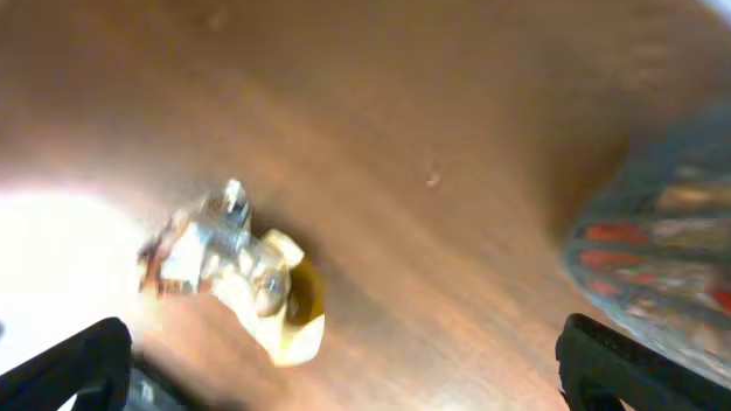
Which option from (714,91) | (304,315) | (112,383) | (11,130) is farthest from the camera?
(714,91)

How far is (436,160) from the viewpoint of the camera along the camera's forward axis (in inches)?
16.95

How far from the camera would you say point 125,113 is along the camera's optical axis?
0.419 meters

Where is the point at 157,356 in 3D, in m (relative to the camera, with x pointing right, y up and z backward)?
(-0.231, -0.168, -0.419)

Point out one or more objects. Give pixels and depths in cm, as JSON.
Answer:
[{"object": "container", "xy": [672, 251], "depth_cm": 25.8}]

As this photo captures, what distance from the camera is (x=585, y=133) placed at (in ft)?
1.434

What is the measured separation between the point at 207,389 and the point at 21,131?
0.350m

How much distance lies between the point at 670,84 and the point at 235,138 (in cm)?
51.2

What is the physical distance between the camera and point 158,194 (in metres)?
0.420

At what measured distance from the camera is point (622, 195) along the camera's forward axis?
0.372 metres

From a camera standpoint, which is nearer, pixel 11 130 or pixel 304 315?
pixel 304 315

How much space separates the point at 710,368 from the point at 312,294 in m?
0.315

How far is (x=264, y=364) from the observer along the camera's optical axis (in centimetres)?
42.3

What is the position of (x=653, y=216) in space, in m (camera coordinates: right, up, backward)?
(0.233, -0.009, -0.301)

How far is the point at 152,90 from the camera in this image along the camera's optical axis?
420 mm

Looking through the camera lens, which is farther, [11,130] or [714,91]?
[714,91]

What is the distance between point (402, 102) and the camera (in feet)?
1.410

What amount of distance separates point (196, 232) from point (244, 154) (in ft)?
0.349
